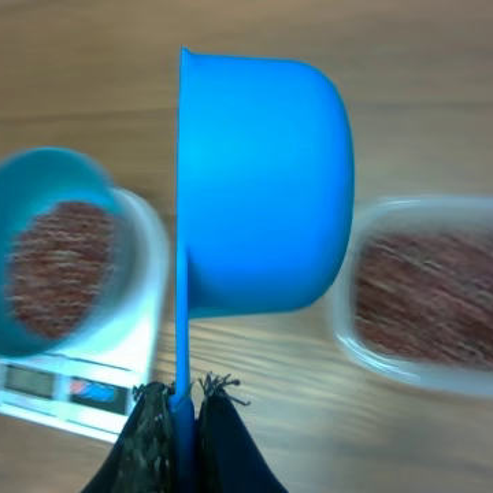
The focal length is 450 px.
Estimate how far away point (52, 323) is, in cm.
37.3
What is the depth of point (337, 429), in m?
0.336
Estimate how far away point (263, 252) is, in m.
0.098
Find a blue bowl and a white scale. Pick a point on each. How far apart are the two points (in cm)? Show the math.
Blue bowl: pixel (47, 175), depth ≈ 38.5 cm
White scale: pixel (62, 389), depth ≈ 39.5 cm
Gap in the image plane ≈ 18.9 cm
Depth gap = 39.5 - 38.5 = 1.0 cm
Straight-line distance = √(gap in the image plane² + depth gap²) = √(18.9² + 1.0²) = 18.9 cm
